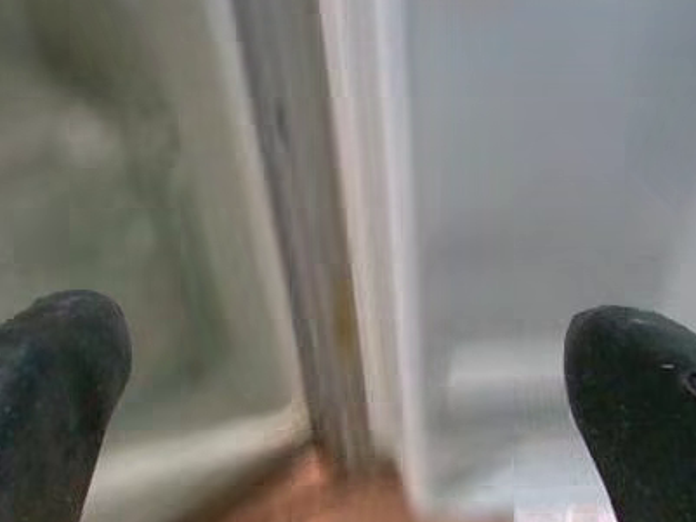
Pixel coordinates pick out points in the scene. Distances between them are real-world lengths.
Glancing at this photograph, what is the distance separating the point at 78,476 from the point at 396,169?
22.4 centimetres

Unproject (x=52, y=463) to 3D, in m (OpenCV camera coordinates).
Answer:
(-0.032, 0.022, 0.072)

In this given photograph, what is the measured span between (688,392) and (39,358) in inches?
2.69

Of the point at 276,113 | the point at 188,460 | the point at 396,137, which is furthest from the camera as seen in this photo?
the point at 188,460

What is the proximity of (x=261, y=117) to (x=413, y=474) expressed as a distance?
0.204m

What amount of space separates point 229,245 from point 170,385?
15.5 centimetres

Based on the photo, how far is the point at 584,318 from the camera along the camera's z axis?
0.337 feet

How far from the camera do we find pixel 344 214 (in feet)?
1.132

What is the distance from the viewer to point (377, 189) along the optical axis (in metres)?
0.309

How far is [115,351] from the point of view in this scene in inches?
3.70

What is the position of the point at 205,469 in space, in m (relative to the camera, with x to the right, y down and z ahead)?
(-0.101, 0.148, 0.484)

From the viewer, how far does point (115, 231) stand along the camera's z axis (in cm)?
42.1

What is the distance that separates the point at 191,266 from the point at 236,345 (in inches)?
2.49

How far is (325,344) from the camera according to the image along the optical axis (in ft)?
1.362

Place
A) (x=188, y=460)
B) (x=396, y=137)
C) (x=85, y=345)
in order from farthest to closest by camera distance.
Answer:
(x=188, y=460) → (x=396, y=137) → (x=85, y=345)

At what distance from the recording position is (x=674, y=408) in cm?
7.7

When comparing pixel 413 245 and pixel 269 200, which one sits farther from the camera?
pixel 269 200

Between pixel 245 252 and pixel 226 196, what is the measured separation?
0.116ft

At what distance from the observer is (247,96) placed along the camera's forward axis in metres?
0.347

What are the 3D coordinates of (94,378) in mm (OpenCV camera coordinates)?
(-32, 15, 85)

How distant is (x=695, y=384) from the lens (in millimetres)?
75

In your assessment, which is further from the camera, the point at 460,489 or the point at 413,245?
the point at 460,489

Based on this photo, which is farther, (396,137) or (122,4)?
(122,4)
